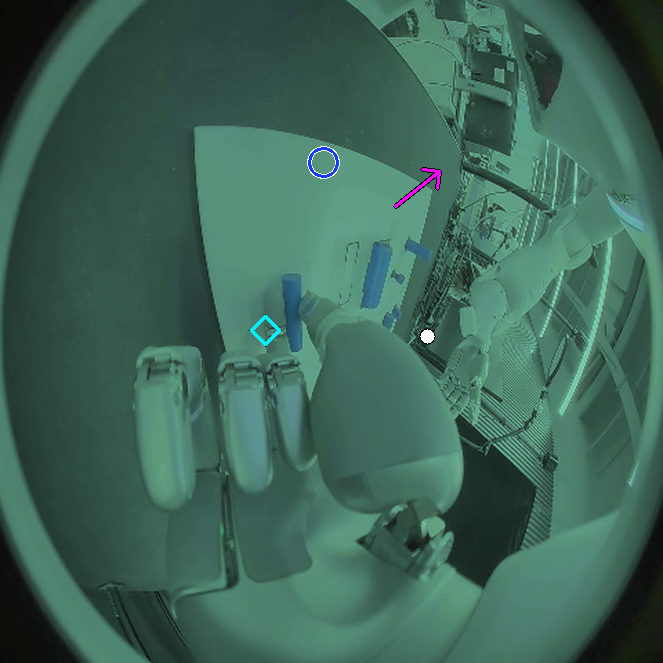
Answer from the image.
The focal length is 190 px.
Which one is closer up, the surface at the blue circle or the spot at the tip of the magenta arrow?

The surface at the blue circle.

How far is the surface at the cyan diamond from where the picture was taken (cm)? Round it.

Approx. 15 cm.

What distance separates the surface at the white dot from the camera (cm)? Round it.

Approx. 92 cm.

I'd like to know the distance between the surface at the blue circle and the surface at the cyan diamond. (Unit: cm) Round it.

Approx. 12 cm.

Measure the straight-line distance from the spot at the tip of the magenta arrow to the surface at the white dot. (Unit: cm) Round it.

Approx. 75 cm.

